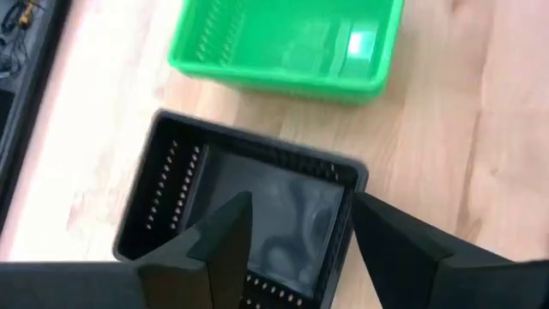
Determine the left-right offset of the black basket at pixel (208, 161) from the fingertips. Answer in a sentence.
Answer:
The side offset from the fingertips to the black basket at pixel (208, 161) works out to 0.072 meters left.
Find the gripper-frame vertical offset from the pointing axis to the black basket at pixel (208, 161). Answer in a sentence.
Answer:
The up/down move of the end effector in its own frame that lines it up with the black basket at pixel (208, 161) is 0.035 meters down.
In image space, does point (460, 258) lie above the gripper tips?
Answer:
No.
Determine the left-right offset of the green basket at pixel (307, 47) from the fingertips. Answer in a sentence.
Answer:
The side offset from the fingertips to the green basket at pixel (307, 47) works out to 0.016 meters right.
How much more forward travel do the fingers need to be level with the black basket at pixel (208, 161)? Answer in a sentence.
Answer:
For the fingertips to be even with the black basket at pixel (208, 161), the arm must advance 0.140 meters.
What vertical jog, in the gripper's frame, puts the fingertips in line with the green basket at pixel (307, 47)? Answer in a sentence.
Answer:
The up/down move of the end effector in its own frame that lines it up with the green basket at pixel (307, 47) is 0.062 meters up.
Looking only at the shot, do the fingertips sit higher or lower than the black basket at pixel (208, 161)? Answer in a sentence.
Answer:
In the shot, the fingertips appear lower than the black basket at pixel (208, 161).
